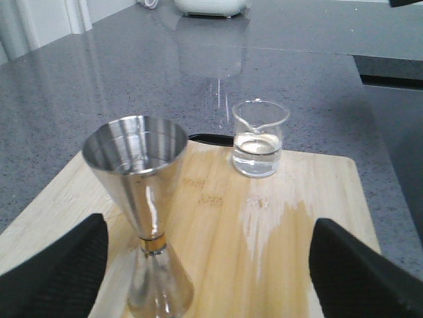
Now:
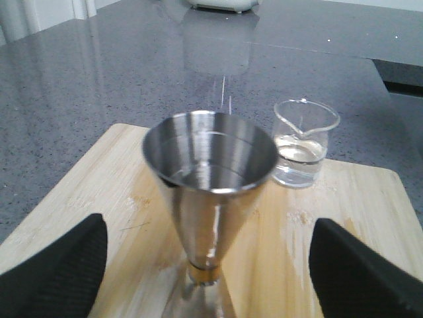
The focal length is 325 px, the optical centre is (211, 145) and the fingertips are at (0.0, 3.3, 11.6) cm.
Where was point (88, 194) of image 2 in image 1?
[74, 192]
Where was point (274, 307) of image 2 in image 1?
[225, 275]
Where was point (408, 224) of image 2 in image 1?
[355, 204]
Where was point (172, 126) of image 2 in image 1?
[109, 131]
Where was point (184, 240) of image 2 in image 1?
[128, 217]
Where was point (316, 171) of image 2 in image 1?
[274, 161]
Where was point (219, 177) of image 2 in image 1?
[152, 165]
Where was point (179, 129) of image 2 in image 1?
[115, 132]
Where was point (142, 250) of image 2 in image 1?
[117, 235]
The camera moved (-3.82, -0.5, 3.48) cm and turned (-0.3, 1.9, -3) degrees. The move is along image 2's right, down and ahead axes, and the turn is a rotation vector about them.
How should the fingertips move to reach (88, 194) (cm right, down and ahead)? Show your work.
Same point in image 1: (74, 192)
Lens distortion: small
With the camera's turn undone = (74, 192) rotated by (0.3, -1.9, 3) degrees = (59, 183)
Disparity in x = 59 - 88 = -29 px
Pixels from centre = 59 - 211 = -152 px
Depth = (focal length · move right - pixels from centre · move ahead) / disparity = (325 · (-3.82) - (-152) · 3.48) / (-29) = (-1241.5 - (-528.96)) / (-29) = -712.54 / (-29) = 24.6 cm
Right of the camera = (x - centre x) · depth / focal length = (88 - 211) · 24.6 / 325 = -9.3 cm
Down from the camera = (y - centre y) · depth / focal length = (194 - 145) · 24.6 / 325 = 3.7 cm
From the fingertips = (right, down, depth) - fingertips = (-9.3, 3.7, 24.6) - (0.0, 3.3, 11.6) = (-9.3, 0.4, 13.0) cm
Between the fingers? no
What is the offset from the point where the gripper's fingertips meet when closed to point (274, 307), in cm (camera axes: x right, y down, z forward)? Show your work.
Same point in image 1: (225, 275)
Lens distortion: small
With the camera's turn undone = (225, 275) rotated by (0.3, -1.9, 3) degrees = (207, 273)
Disparity in x = 207 - 274 = -67 px
Pixels from centre = 207 - 211 = -4 px
Depth = (focal length · move right - pixels from centre · move ahead) / disparity = (325 · (-3.82) - (-4) · 3.48) / (-67) = (-1241.5 - (-13.92)) / (-67) = -1227.58 / (-67) = 18.3 cm
Right of the camera ≈ 3.5 cm
Down from the camera ≈ 9.0 cm
From the fingertips = (right, down, depth) - fingertips = (3.5, 9.0, 18.3) - (0.0, 3.3, 11.6) = (3.5, 5.7, 6.7) cm
Between the fingers? no
